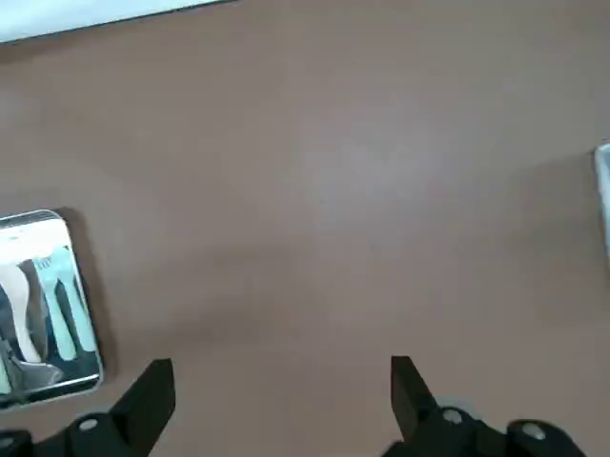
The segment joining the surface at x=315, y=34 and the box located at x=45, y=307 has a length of 22 inches.
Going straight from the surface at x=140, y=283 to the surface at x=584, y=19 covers 29 inches.
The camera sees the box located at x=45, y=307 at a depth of 21 inches.
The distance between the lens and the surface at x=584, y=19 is 21 inches.
